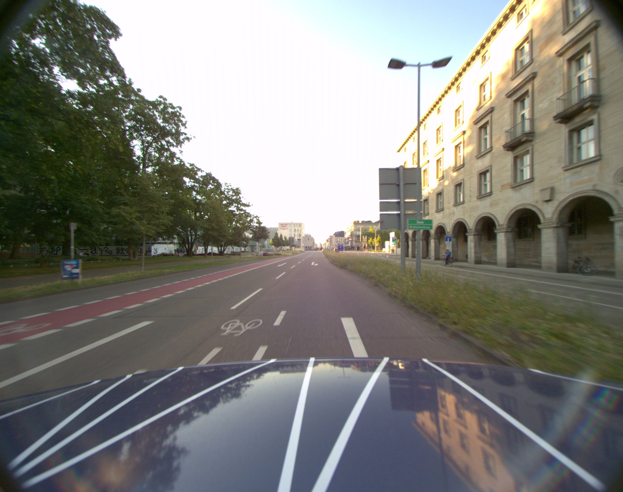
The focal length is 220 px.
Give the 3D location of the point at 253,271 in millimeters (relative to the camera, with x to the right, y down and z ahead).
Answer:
(-4502, 1766, 16536)

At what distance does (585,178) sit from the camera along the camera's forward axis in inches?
483

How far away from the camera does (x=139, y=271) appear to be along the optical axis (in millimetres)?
16012

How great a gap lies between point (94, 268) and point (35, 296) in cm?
1013

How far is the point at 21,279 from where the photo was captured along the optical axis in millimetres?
11938

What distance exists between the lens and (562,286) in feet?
34.5

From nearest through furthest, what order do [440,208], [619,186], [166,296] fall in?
[166,296]
[619,186]
[440,208]

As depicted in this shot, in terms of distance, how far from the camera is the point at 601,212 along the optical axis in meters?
14.2

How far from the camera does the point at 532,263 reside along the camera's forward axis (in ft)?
62.2

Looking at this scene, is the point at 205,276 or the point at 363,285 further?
the point at 205,276

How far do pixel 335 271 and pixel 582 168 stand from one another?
15308 mm

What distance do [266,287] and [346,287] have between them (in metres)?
3.50

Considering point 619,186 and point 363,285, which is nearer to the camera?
point 363,285

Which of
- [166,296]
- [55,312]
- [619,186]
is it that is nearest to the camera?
[55,312]

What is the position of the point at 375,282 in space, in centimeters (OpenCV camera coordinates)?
(247, 135, 863)

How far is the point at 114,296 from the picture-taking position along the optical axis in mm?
8772

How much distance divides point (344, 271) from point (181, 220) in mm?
18784

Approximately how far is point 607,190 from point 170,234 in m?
34.1

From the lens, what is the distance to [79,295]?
912 cm

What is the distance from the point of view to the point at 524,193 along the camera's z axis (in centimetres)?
1595

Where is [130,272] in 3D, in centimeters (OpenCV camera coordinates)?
(-1395, 180, 1678)

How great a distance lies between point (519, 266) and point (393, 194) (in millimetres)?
17167

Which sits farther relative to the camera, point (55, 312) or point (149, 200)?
point (149, 200)
